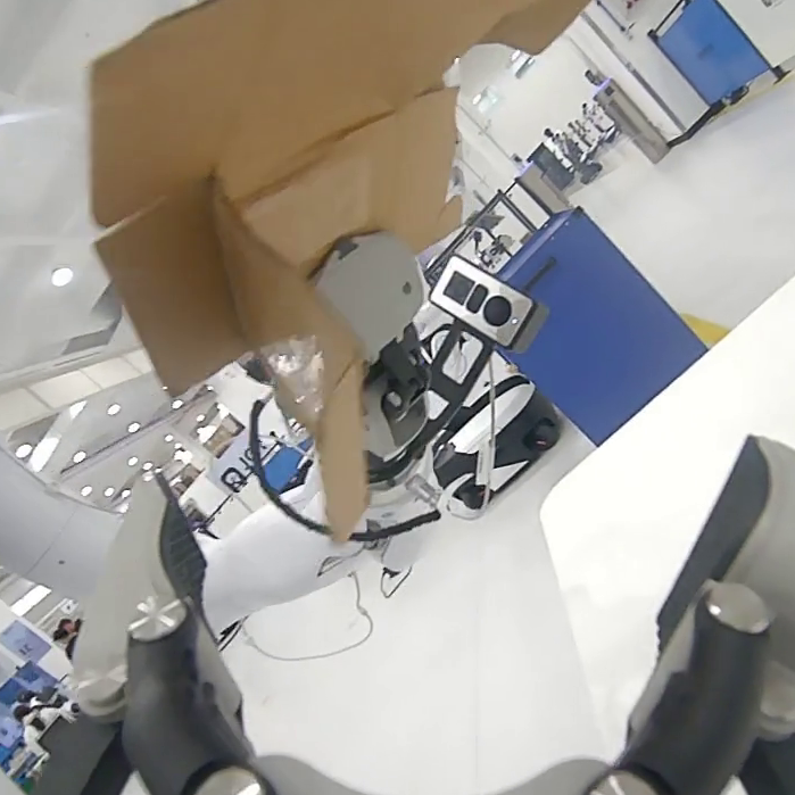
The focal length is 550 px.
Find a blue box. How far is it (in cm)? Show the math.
Position in the image: (611, 345)
Edges: (527, 377), (640, 274)
Size in the image = √((640 − 527)² + (377 − 274)²) = 153 px
Actual size ≈ 38.5 cm
Distance from the camera = focal length × actual size ÷ size in the image = 550 × 38.5 ÷ 153 = 138.4 cm
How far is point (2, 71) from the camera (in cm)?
365.7
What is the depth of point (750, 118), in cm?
456.0
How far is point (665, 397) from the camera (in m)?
0.676
